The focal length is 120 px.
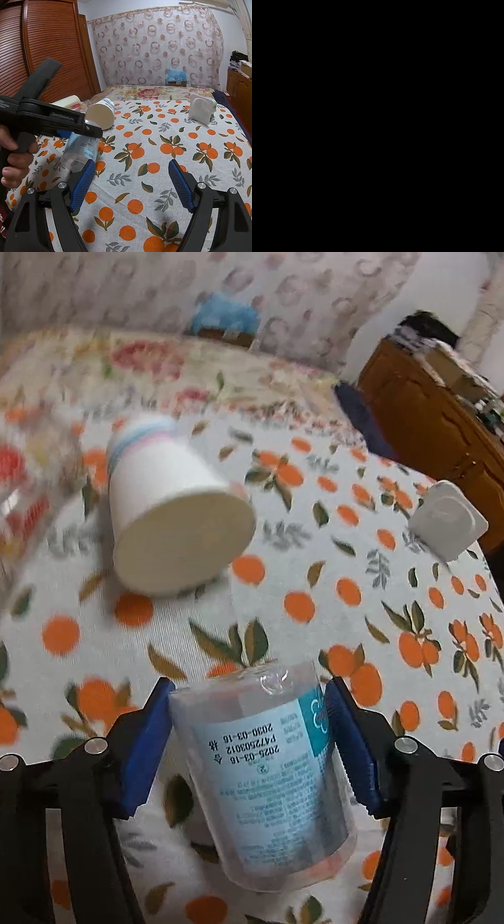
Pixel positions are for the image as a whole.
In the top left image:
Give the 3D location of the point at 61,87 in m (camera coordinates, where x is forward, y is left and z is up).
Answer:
(0.994, 0.626, 0.375)

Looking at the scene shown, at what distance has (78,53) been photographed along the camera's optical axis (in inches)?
43.79

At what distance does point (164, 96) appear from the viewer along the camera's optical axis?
1.11 m

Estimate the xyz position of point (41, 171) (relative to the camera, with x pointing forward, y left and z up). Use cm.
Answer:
(21.1, 19.8, -10.2)

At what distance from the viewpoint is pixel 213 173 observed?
140 millimetres

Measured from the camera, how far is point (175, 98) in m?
1.05

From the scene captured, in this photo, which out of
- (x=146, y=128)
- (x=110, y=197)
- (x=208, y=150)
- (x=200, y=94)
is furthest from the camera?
(x=200, y=94)

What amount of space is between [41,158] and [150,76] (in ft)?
7.06

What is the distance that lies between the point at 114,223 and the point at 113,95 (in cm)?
126.0

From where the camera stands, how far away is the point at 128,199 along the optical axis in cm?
14.4

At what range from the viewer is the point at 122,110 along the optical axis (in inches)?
14.81

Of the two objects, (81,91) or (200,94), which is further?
(81,91)

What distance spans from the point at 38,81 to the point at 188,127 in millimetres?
296

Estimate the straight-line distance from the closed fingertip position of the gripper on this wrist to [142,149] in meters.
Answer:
0.10

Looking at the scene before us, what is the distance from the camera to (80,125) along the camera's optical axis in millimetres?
139

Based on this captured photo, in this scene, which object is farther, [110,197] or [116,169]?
[116,169]

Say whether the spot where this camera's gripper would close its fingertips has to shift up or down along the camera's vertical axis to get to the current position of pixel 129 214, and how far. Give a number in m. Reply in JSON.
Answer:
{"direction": "down", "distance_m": 0.073}

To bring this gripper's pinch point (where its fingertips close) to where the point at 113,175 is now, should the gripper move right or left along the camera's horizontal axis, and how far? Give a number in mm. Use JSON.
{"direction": "left", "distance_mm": 29}

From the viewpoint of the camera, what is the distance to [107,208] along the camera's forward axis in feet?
0.44

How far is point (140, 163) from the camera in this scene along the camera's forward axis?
19.3 centimetres

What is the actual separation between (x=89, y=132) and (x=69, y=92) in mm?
1123

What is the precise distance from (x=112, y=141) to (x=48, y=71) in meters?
0.19

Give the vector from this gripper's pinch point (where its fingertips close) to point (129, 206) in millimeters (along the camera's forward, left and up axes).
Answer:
(7, 3, -66)

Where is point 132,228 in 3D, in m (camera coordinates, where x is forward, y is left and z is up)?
(0.107, -0.007, -0.126)

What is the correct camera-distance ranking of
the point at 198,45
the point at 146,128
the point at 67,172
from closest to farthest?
the point at 67,172
the point at 146,128
the point at 198,45

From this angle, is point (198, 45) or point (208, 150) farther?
point (198, 45)

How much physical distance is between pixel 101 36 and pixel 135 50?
2.502 feet
